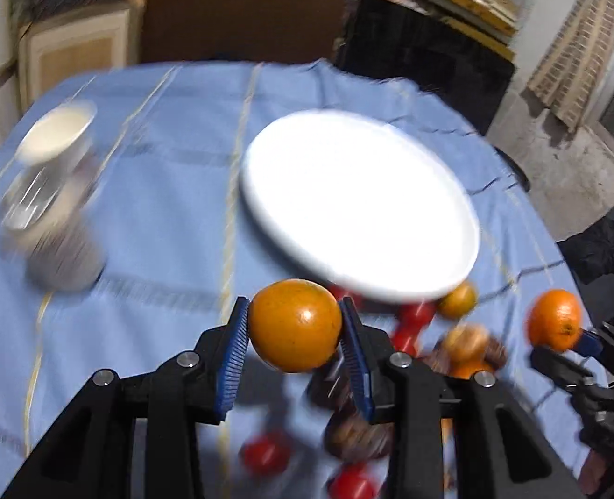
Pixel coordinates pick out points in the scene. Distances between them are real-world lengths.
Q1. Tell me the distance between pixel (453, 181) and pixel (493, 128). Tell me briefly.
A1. Going straight from pixel (453, 181) to pixel (493, 128) covers 61.4 inches.

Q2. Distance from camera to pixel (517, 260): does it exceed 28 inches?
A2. no

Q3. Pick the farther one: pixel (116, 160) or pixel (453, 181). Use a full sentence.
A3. In terms of distance to the camera, between pixel (116, 160) and pixel (453, 181) the larger belongs to pixel (453, 181).

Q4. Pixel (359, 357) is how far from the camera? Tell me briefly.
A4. The depth at pixel (359, 357) is 3.4 inches.

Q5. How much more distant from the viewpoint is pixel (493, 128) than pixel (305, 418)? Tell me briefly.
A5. The range offset of pixel (493, 128) beyond pixel (305, 418) is 47.1 inches.

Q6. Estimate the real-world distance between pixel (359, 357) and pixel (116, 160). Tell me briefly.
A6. The distance of pixel (359, 357) from pixel (116, 160) is about 12.3 inches.

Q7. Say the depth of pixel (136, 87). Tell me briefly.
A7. The z-distance from the camera to pixel (136, 87) is 14.0 inches.

